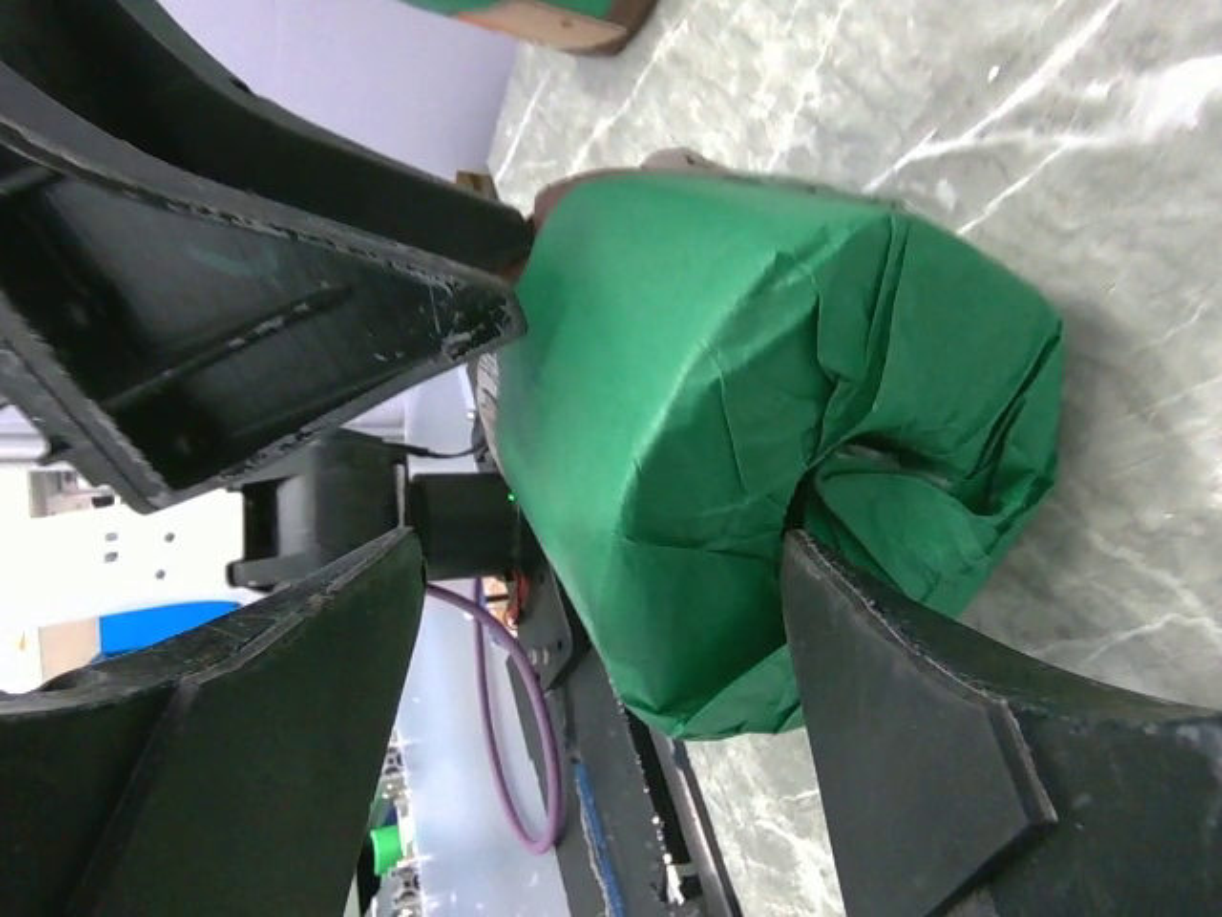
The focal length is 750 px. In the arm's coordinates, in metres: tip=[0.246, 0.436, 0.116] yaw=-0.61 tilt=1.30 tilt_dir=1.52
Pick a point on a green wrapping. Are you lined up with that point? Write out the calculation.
Green wrapping: pixel (739, 339)
Spot straight below the gripper: (947, 540)
Gap right in the image ≈ 0.036 m (as if seen from straight overhead; perspective puts the point's pixel left of the landing spot)
Gap up in the image ≈ 0.035 m
Image right, in the arm's axes = (cos(yaw), sin(yaw)) = (cos(-0.61), sin(-0.61)) = (0.820, -0.573)
Image up, in the arm's axes = (-sin(yaw), cos(yaw)) = (0.573, 0.820)
Move = gap right × image right + gap up × image up = 0.036 × (0.820, -0.573) + 0.035 × (0.573, 0.820) = (0.050, 0.008) m
New position = tip + move = (0.246, 0.436) + (0.050, 0.008) = (0.296, 0.444) m
Distance to move = √(0.050² + 0.008²) = 0.051 m
Lined up (within 0.02 m)? 0.051 ≥ 0.02, so no
